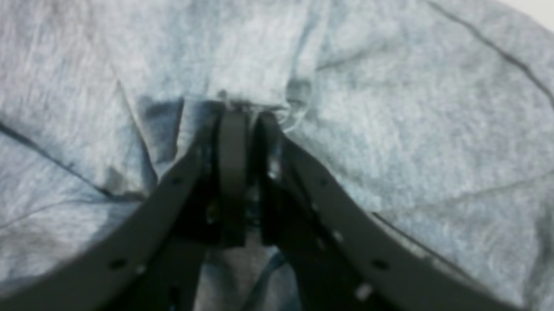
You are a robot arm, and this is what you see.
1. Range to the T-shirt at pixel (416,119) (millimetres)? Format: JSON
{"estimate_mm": 120}
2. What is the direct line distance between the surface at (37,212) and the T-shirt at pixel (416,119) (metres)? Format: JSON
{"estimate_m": 0.146}
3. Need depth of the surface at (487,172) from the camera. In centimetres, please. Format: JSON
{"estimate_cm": 12.5}
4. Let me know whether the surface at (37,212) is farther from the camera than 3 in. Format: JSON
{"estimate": true}
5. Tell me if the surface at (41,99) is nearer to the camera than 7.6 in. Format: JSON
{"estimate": true}
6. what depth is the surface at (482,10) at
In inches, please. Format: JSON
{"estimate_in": 4.5}
